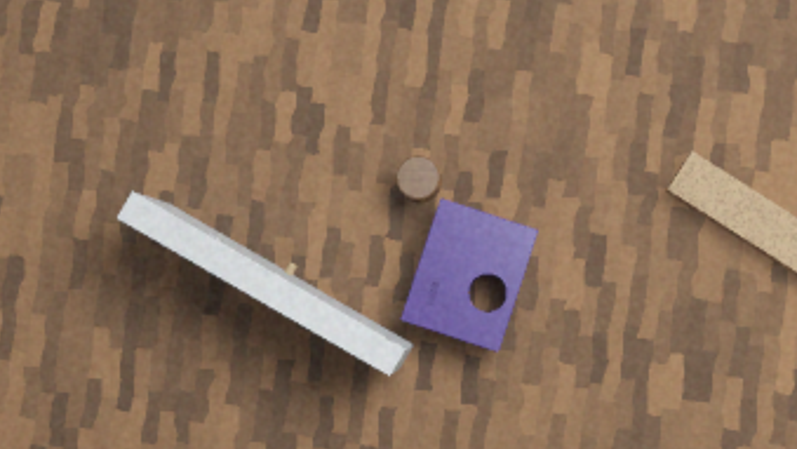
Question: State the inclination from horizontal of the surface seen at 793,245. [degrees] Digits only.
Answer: 0

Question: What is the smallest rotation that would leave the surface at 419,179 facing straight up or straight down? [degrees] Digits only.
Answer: 1

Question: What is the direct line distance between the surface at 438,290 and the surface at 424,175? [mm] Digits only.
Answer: 87

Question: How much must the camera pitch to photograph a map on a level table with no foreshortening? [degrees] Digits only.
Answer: 5

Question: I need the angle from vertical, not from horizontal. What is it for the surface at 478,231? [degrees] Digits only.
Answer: 90

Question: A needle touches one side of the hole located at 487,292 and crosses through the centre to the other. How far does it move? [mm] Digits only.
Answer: 29

